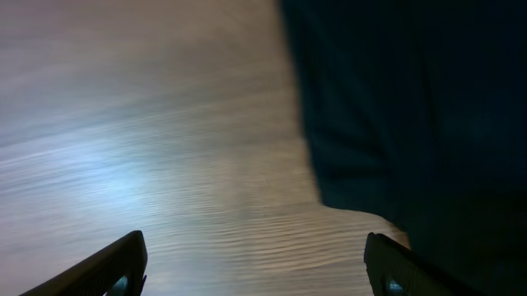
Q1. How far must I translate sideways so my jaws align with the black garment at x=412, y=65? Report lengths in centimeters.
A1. right by 11.0

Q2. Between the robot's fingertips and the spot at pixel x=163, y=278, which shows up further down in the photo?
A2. the spot at pixel x=163, y=278

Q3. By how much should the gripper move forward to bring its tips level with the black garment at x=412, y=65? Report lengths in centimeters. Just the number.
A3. 13.1

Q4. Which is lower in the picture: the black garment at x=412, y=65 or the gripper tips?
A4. the gripper tips

